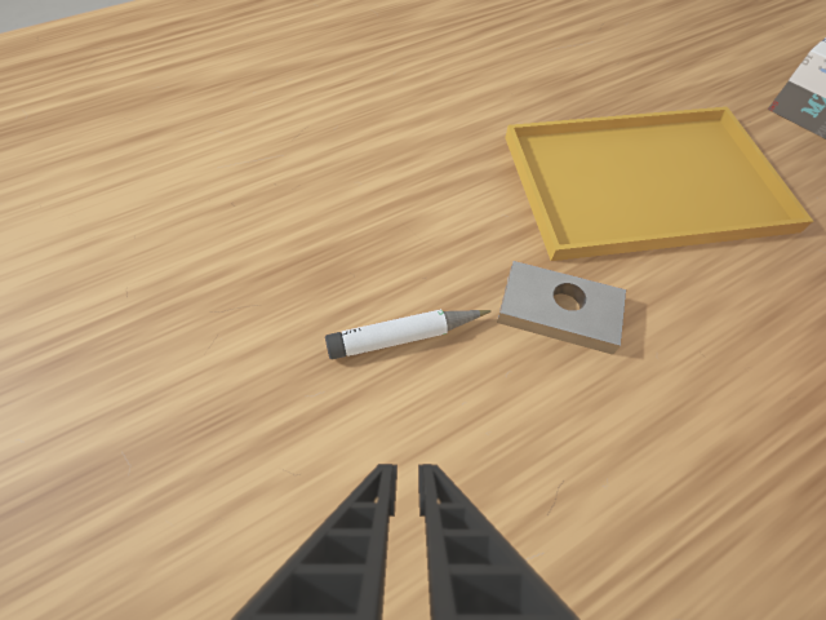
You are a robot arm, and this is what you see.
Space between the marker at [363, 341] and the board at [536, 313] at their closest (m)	0.005 m
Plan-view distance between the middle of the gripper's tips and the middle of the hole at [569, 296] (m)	0.166 m
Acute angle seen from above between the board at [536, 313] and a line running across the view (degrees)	17°
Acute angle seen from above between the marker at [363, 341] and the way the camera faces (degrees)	73°
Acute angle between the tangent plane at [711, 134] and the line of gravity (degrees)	90°
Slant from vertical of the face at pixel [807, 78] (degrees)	0°
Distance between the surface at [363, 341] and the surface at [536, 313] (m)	0.105 m
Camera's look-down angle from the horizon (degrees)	59°
